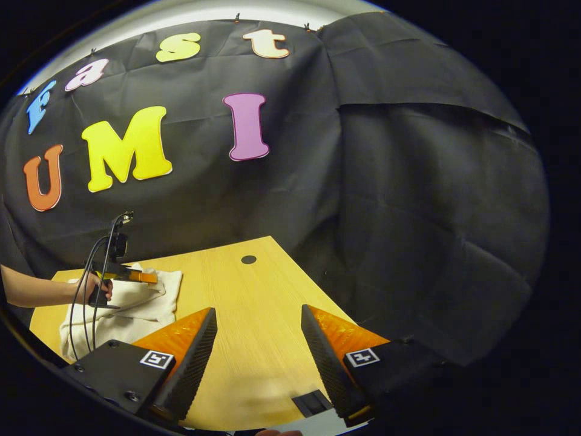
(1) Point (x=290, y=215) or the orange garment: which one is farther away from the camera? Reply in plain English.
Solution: No orange garment in view, so I can't say.
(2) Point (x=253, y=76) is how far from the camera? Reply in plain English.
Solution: The distance from the camera to point (x=253, y=76) is 57.8 centimetres.
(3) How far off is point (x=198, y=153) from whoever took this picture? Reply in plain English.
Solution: The z-distance from the camera to point (x=198, y=153) is 59.6 centimetres.
